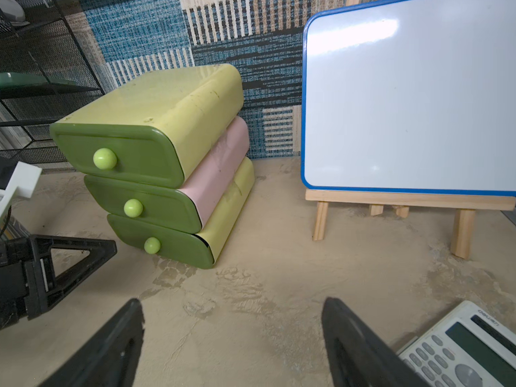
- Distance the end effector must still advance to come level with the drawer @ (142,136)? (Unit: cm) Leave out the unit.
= 16.5
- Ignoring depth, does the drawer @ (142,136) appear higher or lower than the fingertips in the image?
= higher
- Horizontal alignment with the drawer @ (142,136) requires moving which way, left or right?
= left
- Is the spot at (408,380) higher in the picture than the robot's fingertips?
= no
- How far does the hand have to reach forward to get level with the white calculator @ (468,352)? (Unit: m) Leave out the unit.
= 0.070
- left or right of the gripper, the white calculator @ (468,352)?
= right
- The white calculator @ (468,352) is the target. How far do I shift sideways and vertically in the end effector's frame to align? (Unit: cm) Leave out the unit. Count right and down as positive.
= [23.2, 15.2]
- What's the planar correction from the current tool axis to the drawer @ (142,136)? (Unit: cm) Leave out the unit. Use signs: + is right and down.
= [-9.6, -2.5]
